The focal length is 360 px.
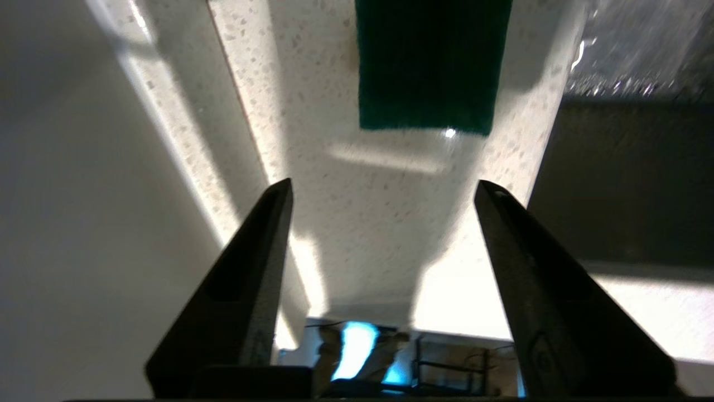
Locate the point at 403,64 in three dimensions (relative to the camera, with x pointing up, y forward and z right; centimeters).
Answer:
(5.6, 14.3, 1.8)

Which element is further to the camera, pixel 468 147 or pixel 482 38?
pixel 468 147

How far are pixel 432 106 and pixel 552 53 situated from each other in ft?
0.179

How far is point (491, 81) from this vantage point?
0.136m

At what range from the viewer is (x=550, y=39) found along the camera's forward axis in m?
0.147

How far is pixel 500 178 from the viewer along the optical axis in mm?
198

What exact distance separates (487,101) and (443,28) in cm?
3.2

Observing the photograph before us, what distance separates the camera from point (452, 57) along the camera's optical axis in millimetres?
137

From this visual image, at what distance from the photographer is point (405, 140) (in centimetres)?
19.7

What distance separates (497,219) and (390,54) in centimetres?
7.5

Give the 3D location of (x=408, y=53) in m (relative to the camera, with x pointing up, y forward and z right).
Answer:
(0.059, 0.140, 0.019)

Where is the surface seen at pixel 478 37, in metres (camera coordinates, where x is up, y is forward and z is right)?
(0.059, 0.127, 0.042)

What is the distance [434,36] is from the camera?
0.444ft

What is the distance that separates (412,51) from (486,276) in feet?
0.601

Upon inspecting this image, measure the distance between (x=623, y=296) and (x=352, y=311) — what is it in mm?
206

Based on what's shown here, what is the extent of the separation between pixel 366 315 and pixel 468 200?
0.156m

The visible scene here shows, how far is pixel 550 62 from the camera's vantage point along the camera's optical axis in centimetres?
15.3

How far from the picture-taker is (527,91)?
163 mm

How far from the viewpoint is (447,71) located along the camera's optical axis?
0.464ft
